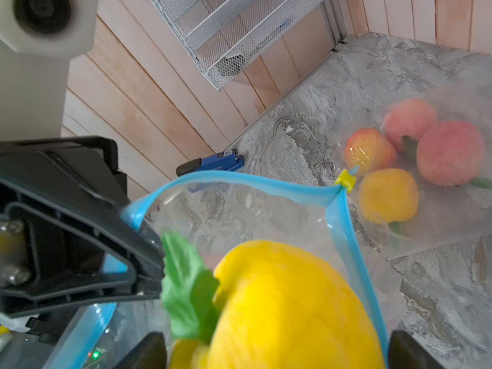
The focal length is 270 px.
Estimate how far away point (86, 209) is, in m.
0.105
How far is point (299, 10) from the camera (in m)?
0.588
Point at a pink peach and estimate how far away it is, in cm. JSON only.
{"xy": [450, 148], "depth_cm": 33.5}
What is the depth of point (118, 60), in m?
0.586
